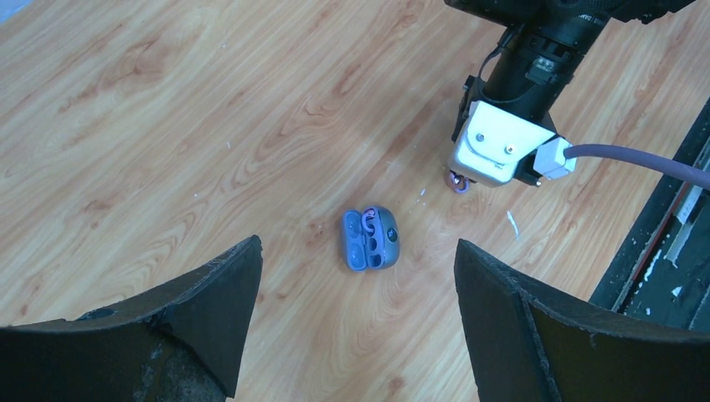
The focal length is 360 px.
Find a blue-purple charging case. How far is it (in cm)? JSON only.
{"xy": [371, 249], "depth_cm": 35.8}
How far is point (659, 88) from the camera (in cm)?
45.9
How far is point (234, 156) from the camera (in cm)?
39.4
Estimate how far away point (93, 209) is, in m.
0.368
